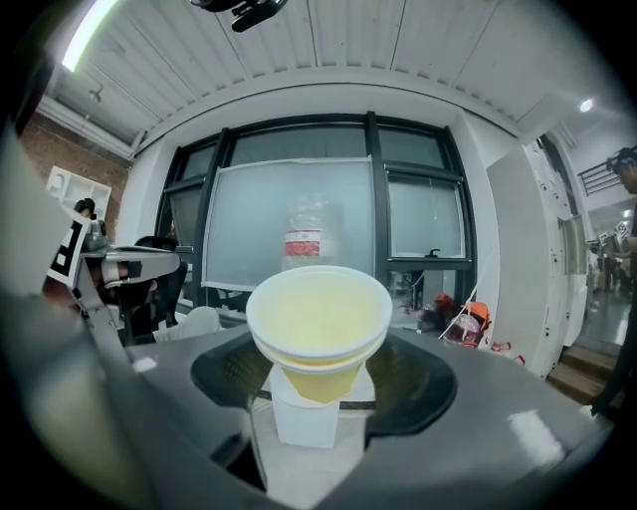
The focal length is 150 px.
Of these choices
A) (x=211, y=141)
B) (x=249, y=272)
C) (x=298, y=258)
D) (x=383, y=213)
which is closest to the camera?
(x=298, y=258)

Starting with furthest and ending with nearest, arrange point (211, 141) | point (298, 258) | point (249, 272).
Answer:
point (211, 141)
point (249, 272)
point (298, 258)

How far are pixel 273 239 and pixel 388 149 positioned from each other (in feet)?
4.753

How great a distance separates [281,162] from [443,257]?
171.3cm

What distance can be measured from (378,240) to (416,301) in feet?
3.110

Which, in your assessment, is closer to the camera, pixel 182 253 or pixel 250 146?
pixel 182 253

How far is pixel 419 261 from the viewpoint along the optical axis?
3.542ft

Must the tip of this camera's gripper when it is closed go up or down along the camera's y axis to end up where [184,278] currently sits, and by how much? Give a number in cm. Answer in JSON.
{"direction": "down", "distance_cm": 14.3}

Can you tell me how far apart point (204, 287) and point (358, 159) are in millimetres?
1957

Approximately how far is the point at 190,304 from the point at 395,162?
2.541 m

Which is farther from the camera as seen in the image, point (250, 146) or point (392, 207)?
point (250, 146)

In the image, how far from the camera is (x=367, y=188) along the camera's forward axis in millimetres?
1224

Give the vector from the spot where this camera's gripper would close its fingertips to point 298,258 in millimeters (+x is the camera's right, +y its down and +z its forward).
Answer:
(-86, -24, 458)

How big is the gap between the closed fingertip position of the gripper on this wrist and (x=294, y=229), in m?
0.504

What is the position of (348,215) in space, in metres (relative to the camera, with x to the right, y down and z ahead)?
(0.220, -0.294, 1.220)

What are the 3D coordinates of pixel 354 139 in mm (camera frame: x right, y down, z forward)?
(342, -1175, 1357)

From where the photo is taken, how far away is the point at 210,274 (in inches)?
50.68

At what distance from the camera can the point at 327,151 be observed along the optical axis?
136.5 centimetres

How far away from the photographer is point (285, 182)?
128.2cm

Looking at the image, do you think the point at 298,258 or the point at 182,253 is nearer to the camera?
the point at 298,258

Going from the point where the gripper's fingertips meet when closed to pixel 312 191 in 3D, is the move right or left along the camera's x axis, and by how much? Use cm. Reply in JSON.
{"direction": "left", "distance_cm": 8.4}

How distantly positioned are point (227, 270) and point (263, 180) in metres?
0.920

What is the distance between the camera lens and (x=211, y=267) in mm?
1290

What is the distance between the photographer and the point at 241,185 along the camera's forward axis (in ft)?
4.319

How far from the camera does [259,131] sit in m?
1.423

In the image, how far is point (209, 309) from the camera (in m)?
0.656

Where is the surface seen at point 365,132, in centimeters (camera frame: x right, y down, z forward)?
(45.8, -124.8, 131.2)
